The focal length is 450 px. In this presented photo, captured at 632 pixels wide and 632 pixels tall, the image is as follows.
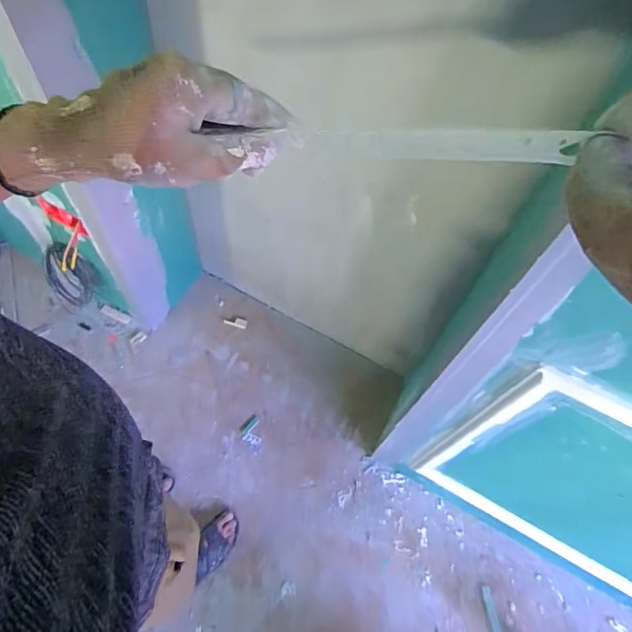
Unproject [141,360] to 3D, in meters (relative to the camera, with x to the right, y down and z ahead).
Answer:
(-0.643, 0.150, 1.663)

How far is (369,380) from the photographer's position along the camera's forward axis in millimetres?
1612

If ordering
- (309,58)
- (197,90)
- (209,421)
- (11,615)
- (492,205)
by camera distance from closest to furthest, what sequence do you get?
(11,615) < (197,90) < (309,58) < (492,205) < (209,421)

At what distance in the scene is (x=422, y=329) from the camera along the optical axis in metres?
1.442

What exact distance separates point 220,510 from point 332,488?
360mm

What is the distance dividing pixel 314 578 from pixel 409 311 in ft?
2.725

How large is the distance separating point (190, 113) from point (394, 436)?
143.1 cm

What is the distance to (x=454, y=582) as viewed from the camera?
1.437 m

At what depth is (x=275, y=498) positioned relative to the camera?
1.489 m

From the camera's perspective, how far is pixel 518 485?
135.9cm

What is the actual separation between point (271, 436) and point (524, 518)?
784mm

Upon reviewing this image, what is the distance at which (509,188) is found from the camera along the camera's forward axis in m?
1.044

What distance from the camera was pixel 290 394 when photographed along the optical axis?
1.631 meters

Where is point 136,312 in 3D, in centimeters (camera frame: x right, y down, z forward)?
(-68.1, -2.5, 169.4)

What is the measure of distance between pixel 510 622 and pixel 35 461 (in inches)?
58.76

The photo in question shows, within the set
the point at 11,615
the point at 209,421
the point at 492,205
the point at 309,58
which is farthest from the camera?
the point at 209,421

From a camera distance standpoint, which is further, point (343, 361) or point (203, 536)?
point (343, 361)

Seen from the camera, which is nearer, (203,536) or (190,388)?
(203,536)

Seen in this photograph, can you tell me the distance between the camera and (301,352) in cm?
169.4

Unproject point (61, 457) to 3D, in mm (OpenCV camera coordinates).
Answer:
(-171, 93, 309)

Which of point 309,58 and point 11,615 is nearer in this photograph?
point 11,615

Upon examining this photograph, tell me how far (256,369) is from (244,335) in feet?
0.466

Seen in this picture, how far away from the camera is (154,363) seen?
5.460 feet
